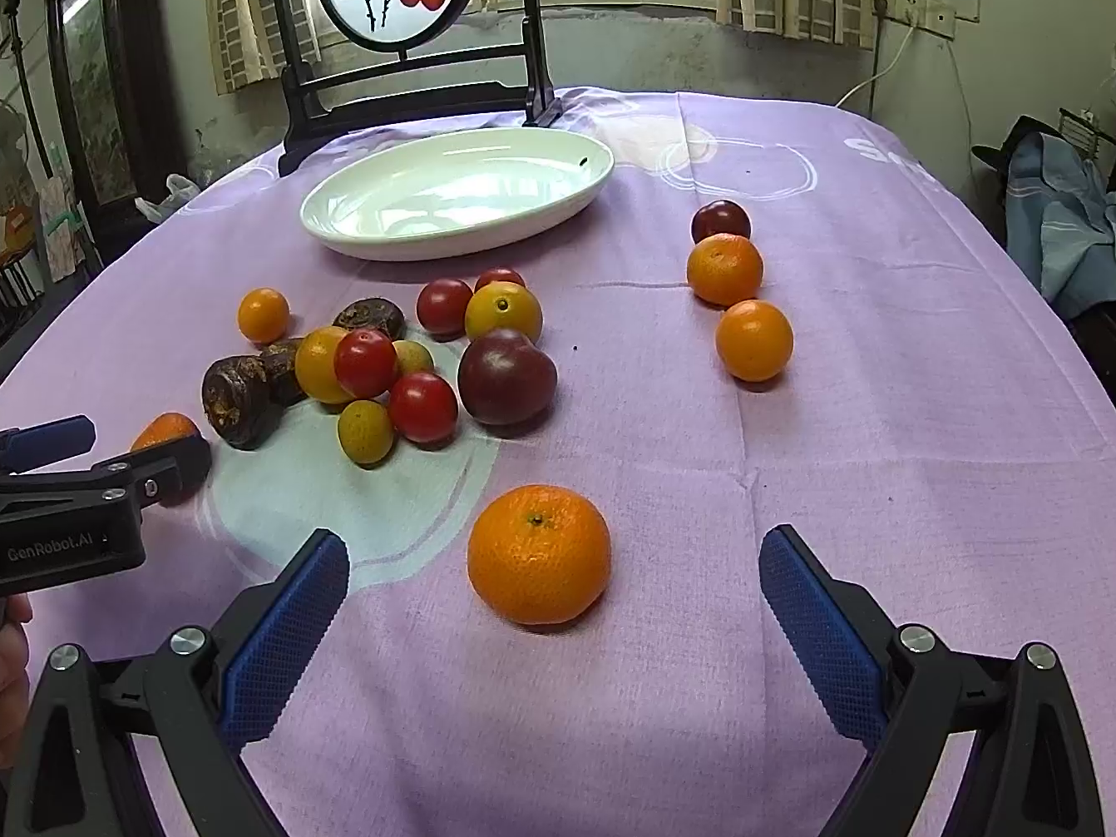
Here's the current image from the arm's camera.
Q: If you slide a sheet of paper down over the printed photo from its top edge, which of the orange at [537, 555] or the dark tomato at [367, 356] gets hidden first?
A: The dark tomato.
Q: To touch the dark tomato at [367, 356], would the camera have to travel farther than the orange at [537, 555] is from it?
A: Yes.
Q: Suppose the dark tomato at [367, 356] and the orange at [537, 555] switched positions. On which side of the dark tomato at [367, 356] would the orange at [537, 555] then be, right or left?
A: Left.
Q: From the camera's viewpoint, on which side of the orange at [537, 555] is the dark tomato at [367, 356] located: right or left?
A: Left.
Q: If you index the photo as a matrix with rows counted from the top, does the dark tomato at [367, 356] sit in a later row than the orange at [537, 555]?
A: No.
